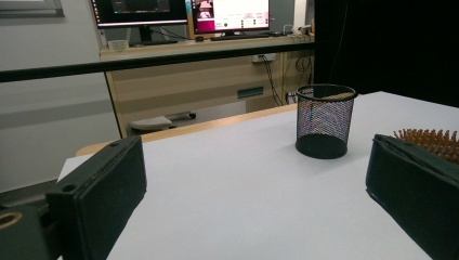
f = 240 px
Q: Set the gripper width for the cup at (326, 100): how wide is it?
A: ~76 mm.
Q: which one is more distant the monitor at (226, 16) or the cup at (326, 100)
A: The monitor.
